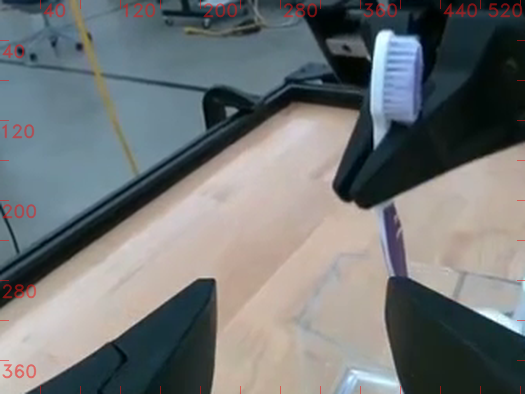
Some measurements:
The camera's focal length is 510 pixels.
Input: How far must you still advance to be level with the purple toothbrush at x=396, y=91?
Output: 2.9 in.
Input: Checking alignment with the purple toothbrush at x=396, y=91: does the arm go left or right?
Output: Right.
